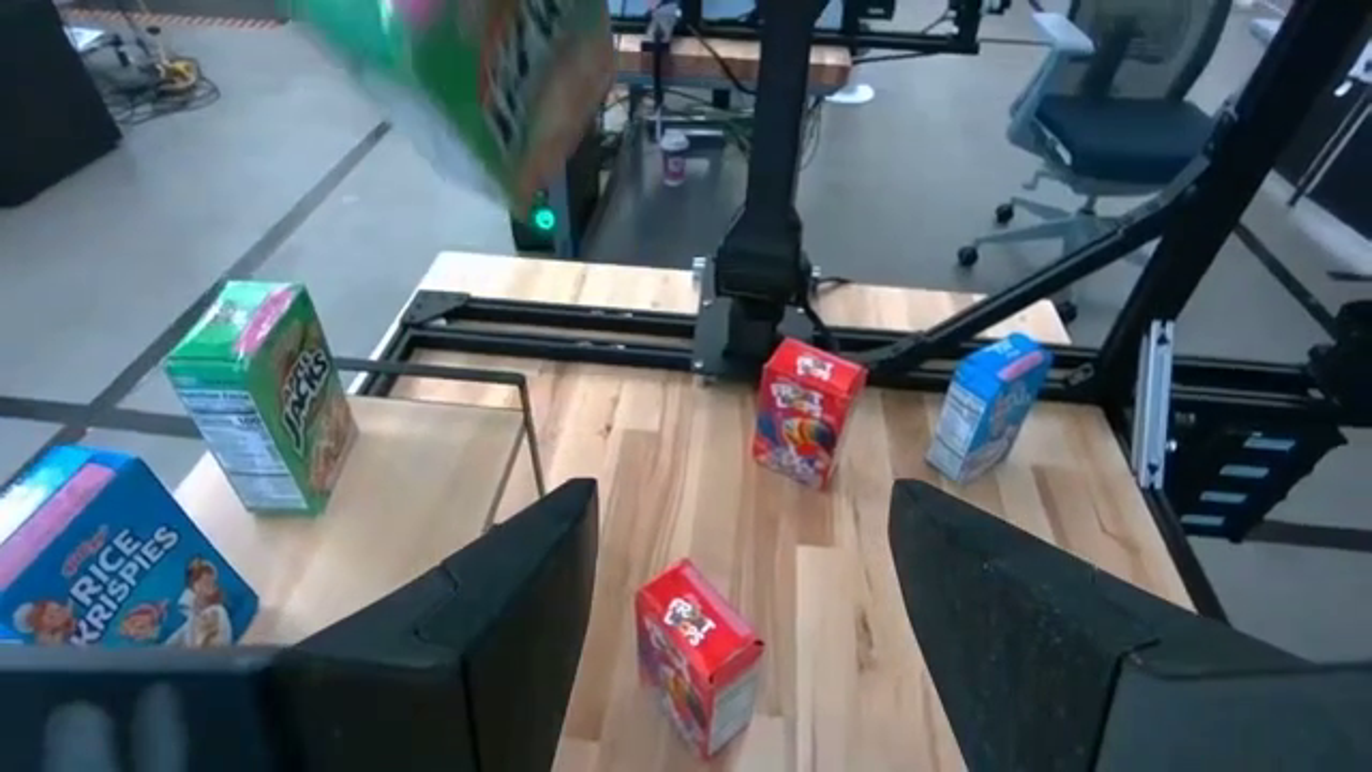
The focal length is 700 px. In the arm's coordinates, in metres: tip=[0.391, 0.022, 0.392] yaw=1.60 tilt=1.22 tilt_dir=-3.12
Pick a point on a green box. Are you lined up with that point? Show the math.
Green box: pixel (249, 363)
Going straight down, the gripper lands: below the image
Error right in the image ≈ -0.225 m
Error up in the image ≈ 0.195 m
Image right, in the arm's axes = (cos(yaw), sin(yaw)) = (cos(1.60), sin(1.60)) = (-0.029, 1.000)
Image up, in the arm's axes = (-sin(yaw), cos(yaw)) = (-1.000, -0.029)
Move = error right · image right + error up · image up = -0.225 · (-0.029, 1.000) + 0.195 · (-1.000, -0.029) = (-0.188, -0.231) m
Target = tip + move = (0.391, 0.022) + (-0.188, -0.231) = (0.203, -0.209) m
Length of the move = √((-0.188)² + (-0.231)²) = 0.298 m
Lined up (within 0.02 m)? 0.298 ≥ 0.02, so no
